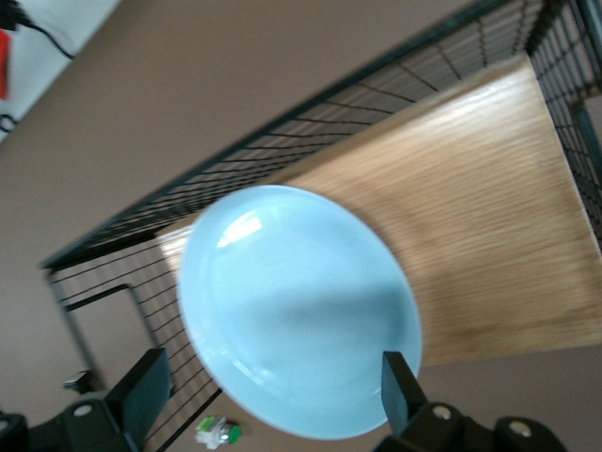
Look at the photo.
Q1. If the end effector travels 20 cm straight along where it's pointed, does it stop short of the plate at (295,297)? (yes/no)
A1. No.

